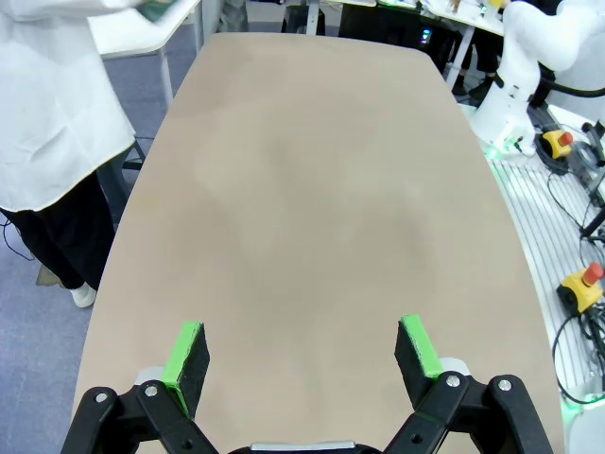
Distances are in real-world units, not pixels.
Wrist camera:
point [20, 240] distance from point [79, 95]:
1.402 m
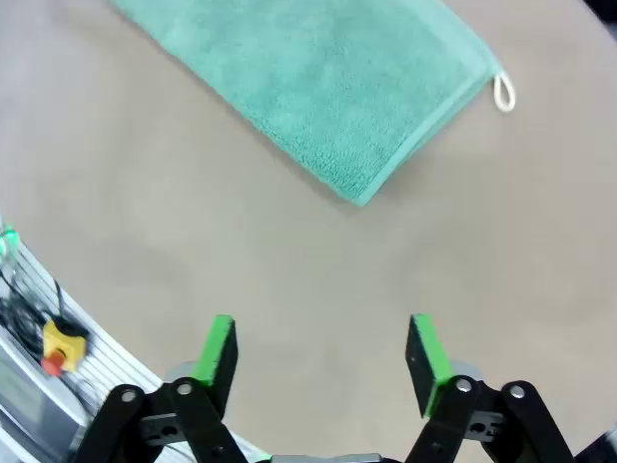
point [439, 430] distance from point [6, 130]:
0.509 m
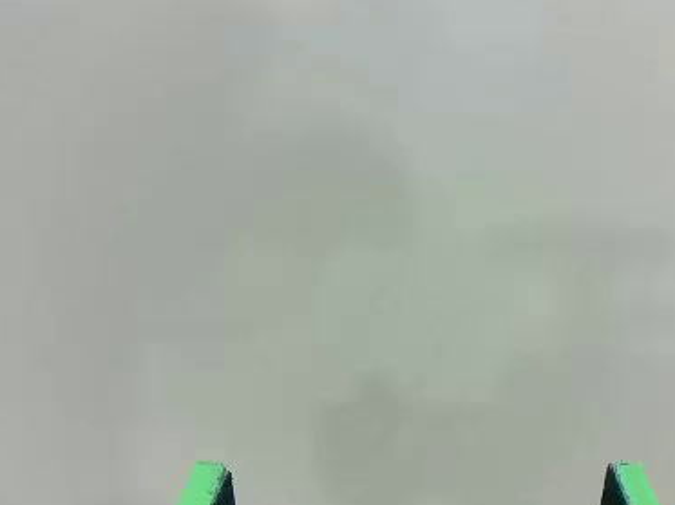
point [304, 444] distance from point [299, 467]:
0.010 m
